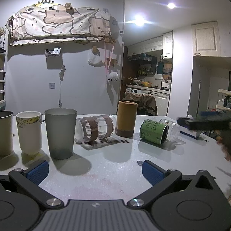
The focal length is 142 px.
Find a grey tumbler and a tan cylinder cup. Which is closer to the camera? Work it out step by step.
Grey tumbler: at (60, 132), depth ≈ 30.7 cm
Tan cylinder cup: at (126, 119), depth ≈ 48.3 cm
Depths: 30.7 < 48.3
Closer to the camera: grey tumbler
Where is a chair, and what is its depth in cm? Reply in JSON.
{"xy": [141, 102], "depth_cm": 144.9}
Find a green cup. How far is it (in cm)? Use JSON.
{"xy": [153, 131], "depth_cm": 43.2}
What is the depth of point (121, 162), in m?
0.337
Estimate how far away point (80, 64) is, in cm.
121.2
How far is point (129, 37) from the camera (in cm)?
248.6
